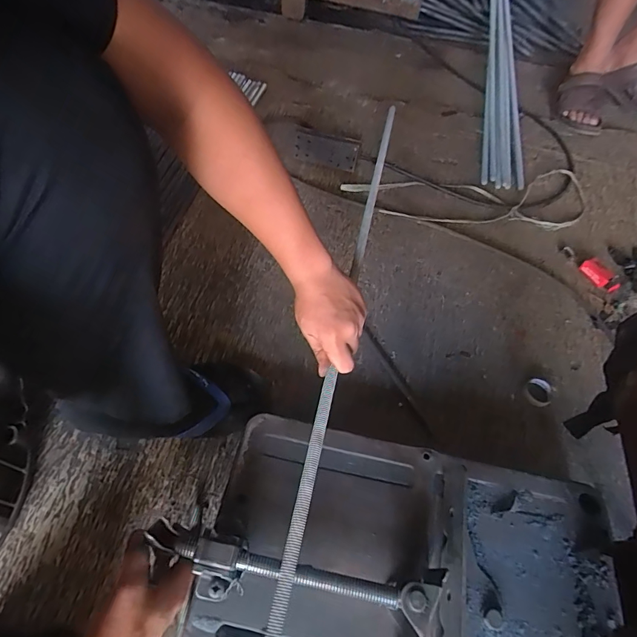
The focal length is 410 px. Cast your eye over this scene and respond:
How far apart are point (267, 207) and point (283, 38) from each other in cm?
111.1

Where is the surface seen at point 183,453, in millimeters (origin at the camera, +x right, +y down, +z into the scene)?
(-178, 179, 540)

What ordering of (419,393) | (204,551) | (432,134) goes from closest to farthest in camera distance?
(204,551) → (419,393) → (432,134)

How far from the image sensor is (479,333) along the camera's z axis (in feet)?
2.20

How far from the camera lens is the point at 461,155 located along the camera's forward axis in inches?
35.02

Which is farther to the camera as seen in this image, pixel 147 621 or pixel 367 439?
pixel 367 439

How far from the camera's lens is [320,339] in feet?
1.45

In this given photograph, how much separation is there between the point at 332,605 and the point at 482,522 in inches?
7.37

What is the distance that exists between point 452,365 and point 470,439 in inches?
4.52

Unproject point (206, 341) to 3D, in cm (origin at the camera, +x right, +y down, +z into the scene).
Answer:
(-17.5, 3.6, 63.6)

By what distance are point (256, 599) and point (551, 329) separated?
0.60 metres

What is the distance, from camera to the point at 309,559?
41.9 cm

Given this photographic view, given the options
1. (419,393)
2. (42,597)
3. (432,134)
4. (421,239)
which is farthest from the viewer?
(432,134)

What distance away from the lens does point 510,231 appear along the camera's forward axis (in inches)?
31.06

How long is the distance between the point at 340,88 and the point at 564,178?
1.870ft

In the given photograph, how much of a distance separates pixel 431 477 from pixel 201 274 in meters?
0.48

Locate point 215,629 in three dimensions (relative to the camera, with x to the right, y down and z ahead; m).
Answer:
(-0.098, 0.296, 0.388)

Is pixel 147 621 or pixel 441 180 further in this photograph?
pixel 441 180

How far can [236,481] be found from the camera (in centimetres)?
46.4

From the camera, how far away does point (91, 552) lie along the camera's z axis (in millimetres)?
471

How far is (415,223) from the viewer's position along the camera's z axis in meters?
0.79

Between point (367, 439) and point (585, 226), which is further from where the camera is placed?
point (585, 226)

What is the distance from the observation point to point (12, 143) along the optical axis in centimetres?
17.6
